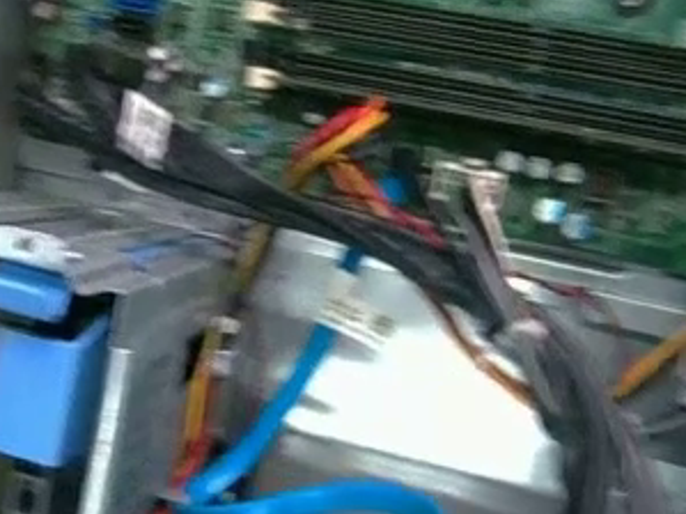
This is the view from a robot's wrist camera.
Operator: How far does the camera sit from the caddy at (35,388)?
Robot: Roughly 0.181 m.
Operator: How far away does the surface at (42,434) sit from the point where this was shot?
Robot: Roughly 0.182 m.
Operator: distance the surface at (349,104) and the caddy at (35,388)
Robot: Roughly 0.153 m.
